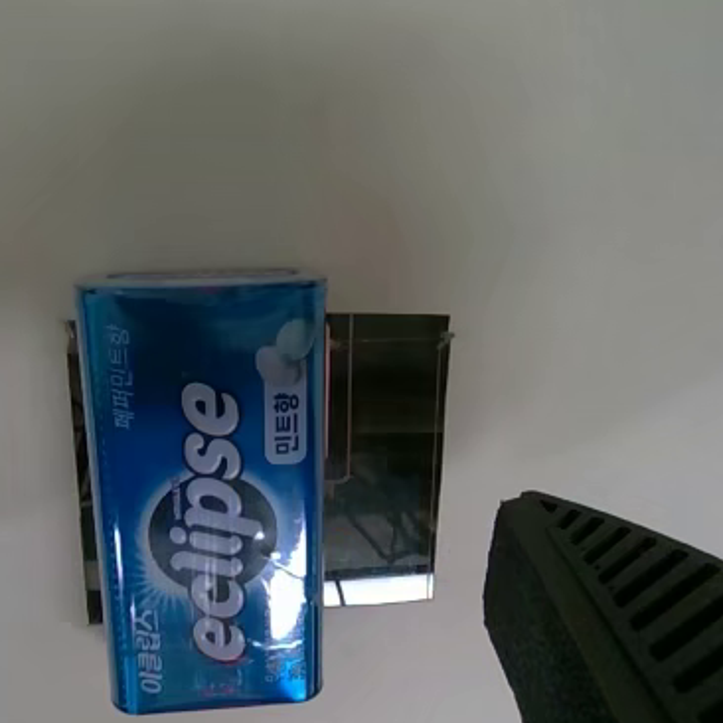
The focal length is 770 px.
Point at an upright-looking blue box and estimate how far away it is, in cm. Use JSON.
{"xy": [202, 364], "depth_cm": 11.9}
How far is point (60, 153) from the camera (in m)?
0.127
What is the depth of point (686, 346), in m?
0.151
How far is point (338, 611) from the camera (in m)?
0.161
